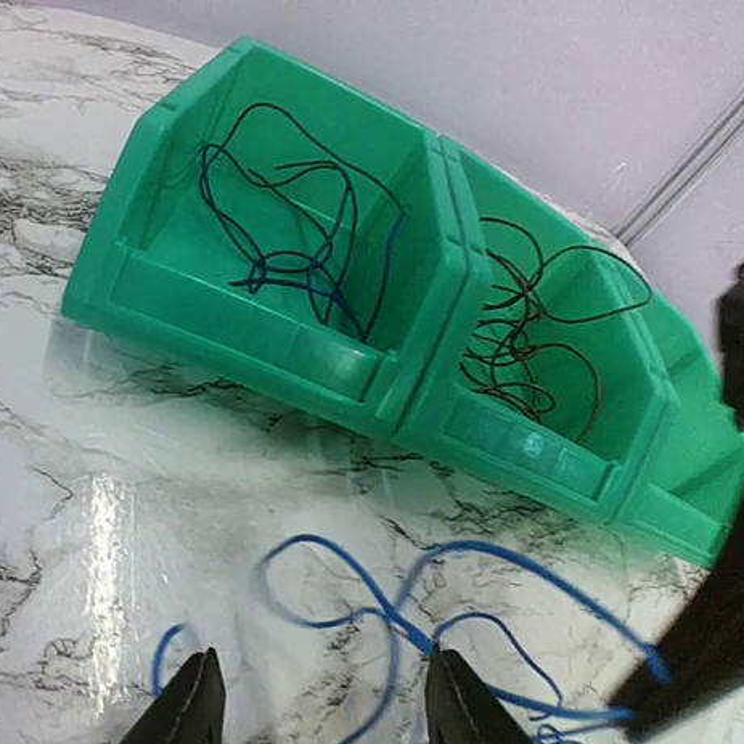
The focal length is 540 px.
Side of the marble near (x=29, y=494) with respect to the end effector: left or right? Left
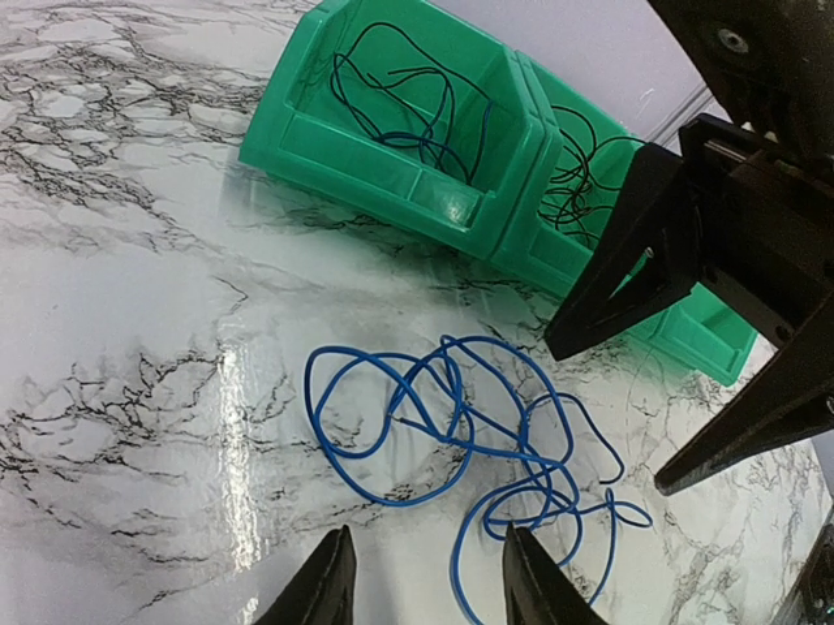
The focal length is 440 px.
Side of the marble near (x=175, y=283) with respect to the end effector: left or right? Left
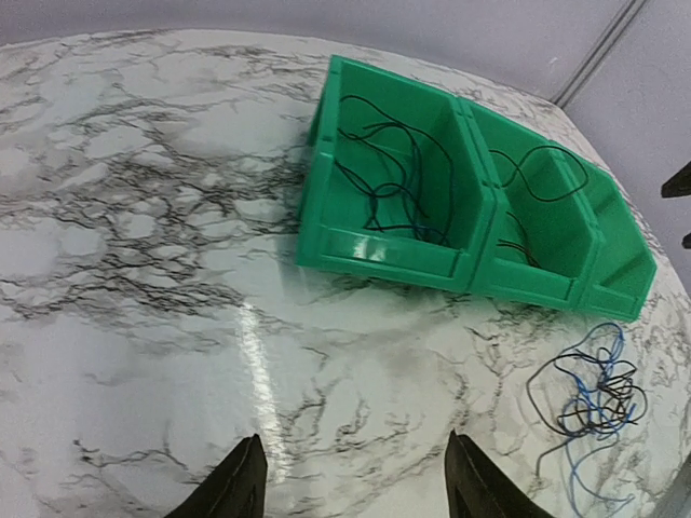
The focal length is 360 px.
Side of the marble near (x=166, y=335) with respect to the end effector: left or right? Left
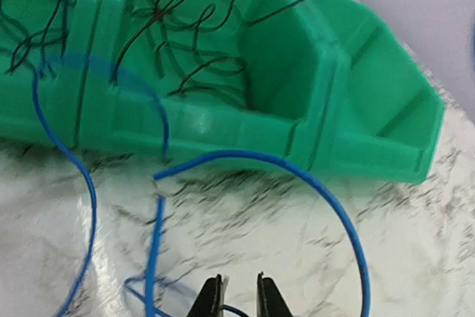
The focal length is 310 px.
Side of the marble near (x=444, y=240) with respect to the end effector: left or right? Right
